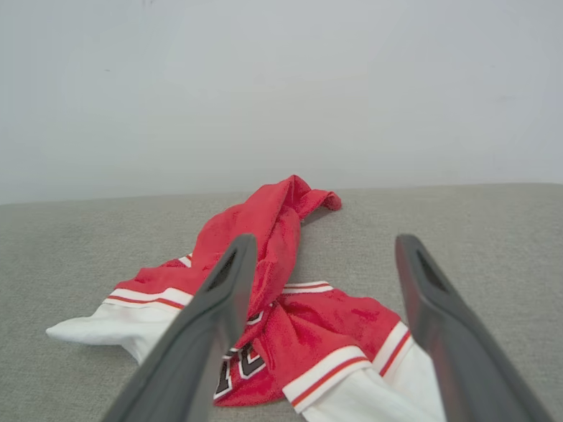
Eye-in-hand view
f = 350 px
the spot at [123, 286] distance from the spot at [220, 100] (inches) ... 15.2
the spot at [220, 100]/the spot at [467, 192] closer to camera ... spot at [467, 192]
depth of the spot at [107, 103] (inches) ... 25.7
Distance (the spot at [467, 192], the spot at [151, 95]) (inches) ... 20.8
